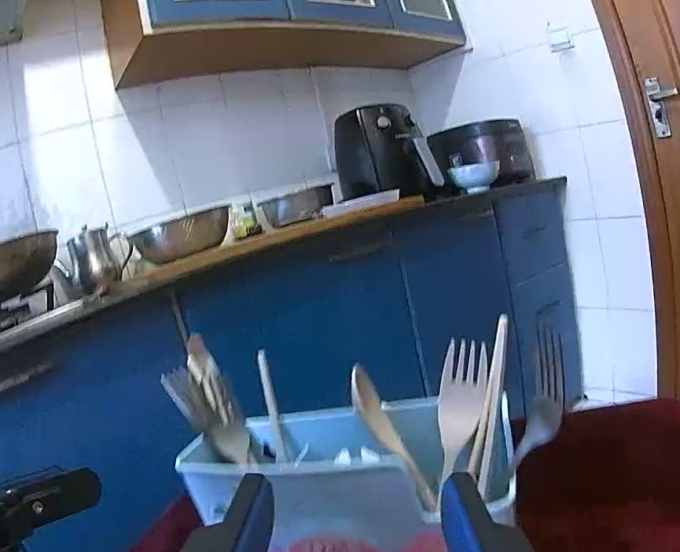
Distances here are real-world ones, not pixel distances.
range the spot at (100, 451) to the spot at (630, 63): 160 cm
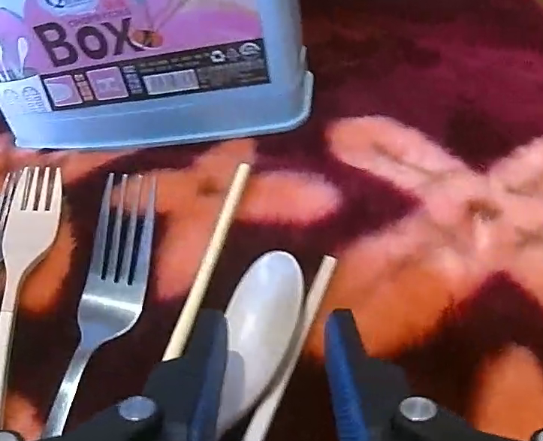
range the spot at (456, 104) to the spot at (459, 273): 12 cm
